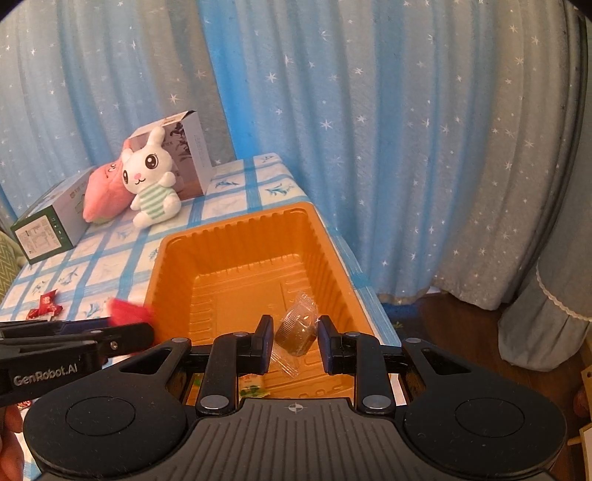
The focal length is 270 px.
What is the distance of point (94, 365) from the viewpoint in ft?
0.334

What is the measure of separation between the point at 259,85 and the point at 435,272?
3.262 feet

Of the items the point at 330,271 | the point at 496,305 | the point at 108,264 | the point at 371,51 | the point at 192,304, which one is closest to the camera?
the point at 330,271

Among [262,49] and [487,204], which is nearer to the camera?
[262,49]

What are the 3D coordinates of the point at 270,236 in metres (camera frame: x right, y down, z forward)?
(-0.034, -0.027, 0.385)

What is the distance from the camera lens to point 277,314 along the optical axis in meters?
0.322

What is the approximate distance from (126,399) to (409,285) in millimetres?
1178

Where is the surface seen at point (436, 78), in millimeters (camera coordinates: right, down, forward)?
(400, -502, 588)

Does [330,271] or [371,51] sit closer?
[330,271]

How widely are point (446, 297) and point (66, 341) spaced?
1.392 m

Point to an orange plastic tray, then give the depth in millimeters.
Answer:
(325, 251), 297 millimeters

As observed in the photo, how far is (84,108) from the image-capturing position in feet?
2.121

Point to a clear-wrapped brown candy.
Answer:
(298, 326)

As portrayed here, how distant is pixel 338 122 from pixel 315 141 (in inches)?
3.42

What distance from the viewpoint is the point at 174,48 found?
50.8 cm

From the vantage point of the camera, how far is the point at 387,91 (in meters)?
0.609

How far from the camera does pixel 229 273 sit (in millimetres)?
387

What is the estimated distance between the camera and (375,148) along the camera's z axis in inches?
27.22

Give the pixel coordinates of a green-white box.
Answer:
(44, 229)

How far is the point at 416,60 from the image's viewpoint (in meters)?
0.560
